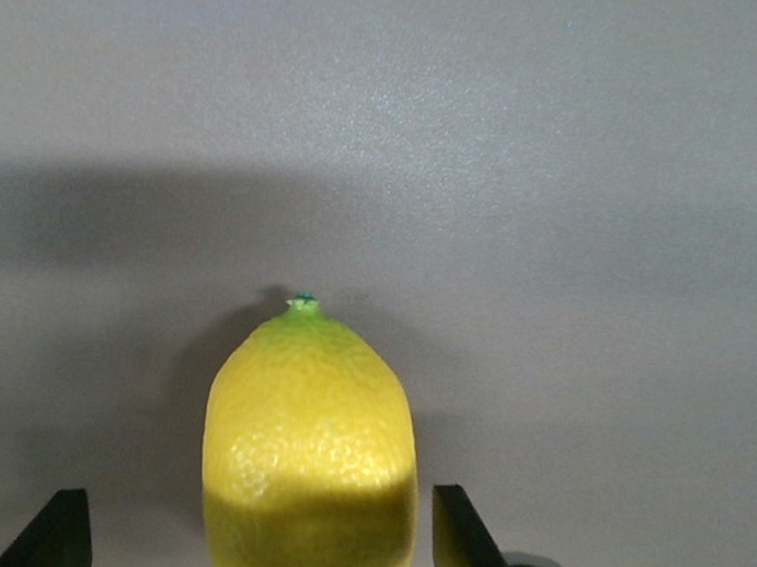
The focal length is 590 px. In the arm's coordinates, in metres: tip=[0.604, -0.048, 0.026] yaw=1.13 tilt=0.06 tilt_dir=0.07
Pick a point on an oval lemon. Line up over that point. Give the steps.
Oval lemon: at (309, 471)
Where the gripper would land: (262, 495)
Error right in the picture ≈ 0.012 m
Error up in the picture ≈ 0.021 m
Picture right, in the arm's axes = (cos(yaw), sin(yaw)) = (cos(1.13), sin(1.13)) = (0.427, 0.904)
Picture up, in the arm's axes = (-sin(yaw), cos(yaw)) = (-0.904, 0.427)
Move = error right · picture right + error up · picture up = 0.012 · (0.427, 0.904) + 0.021 · (-0.904, 0.427) = (-0.014, 0.020) m
New position = tip + move = (0.604, -0.048) + (-0.014, 0.020) = (0.590, -0.028) m
Distance to move = √((-0.014)² + 0.020²) = 0.024 m
Already lined up (within 0.02 m)? 0.024 ≥ 0.02, so no
